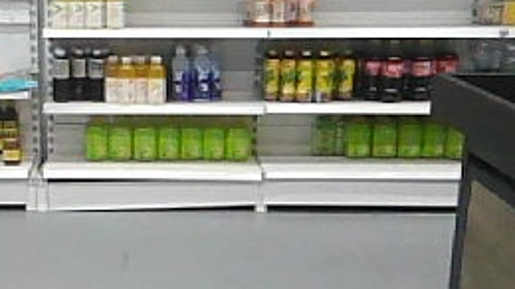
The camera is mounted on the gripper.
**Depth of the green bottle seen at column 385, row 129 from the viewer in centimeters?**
403.3 cm

